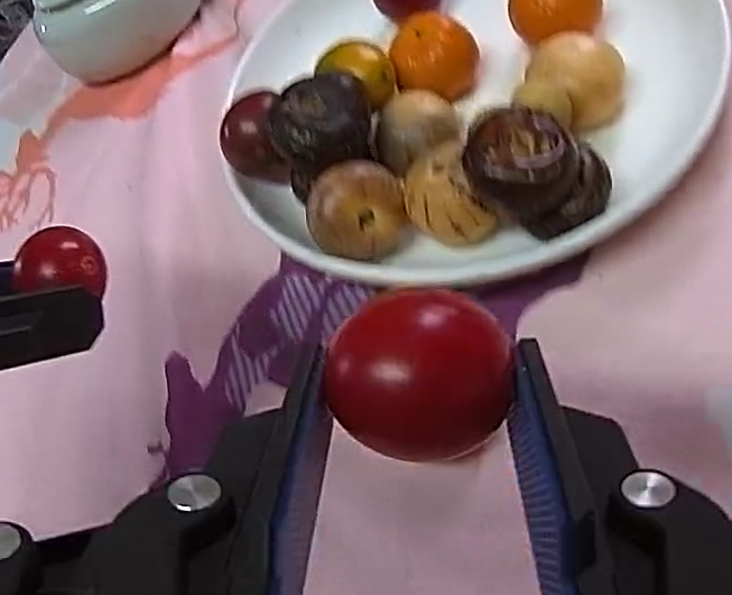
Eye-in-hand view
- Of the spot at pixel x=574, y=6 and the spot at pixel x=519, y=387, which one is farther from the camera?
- The spot at pixel x=574, y=6
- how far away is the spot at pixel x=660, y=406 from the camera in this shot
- ~231 mm
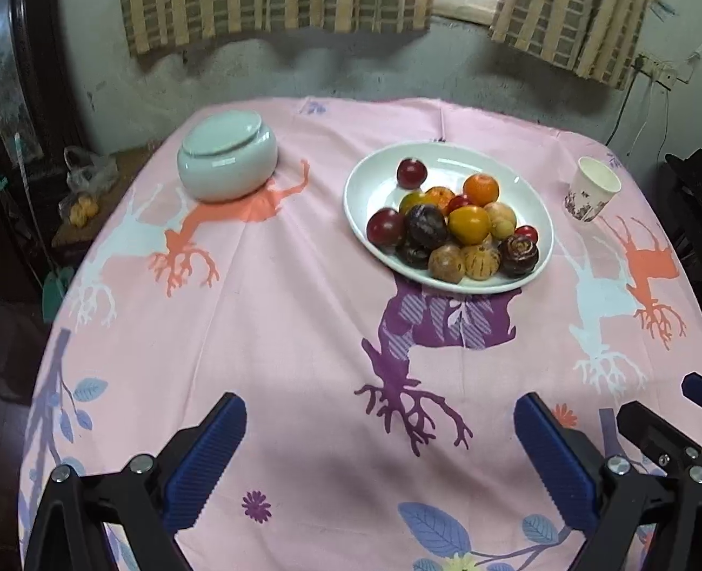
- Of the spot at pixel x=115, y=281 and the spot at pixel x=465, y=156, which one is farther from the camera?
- The spot at pixel x=465, y=156
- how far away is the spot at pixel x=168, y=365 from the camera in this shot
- ~280 mm
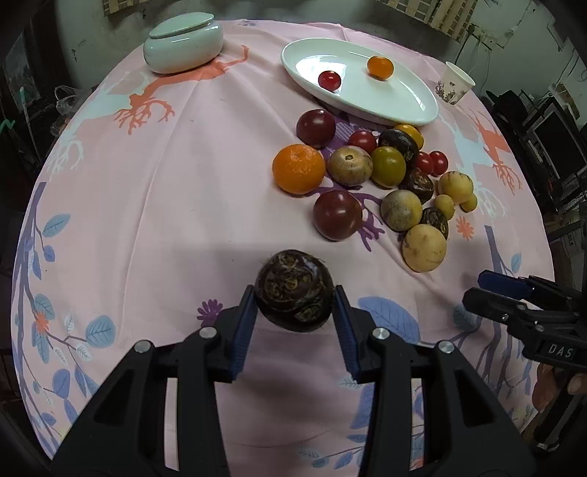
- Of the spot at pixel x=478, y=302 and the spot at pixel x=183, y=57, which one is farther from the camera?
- The spot at pixel x=183, y=57
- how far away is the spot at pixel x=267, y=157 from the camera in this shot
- ~209 mm
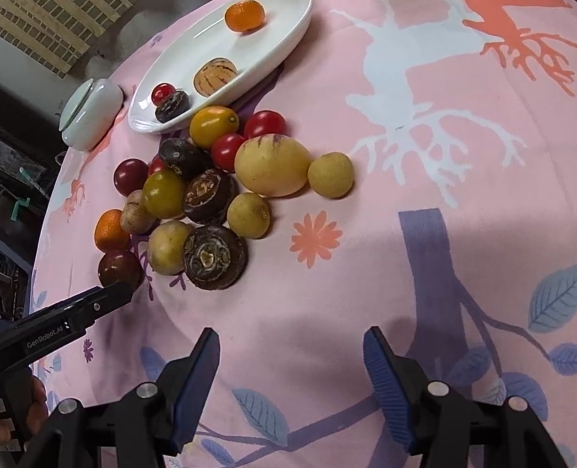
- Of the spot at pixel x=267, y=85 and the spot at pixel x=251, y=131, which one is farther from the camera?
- The spot at pixel x=267, y=85
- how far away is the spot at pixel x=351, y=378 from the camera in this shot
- ~133 mm
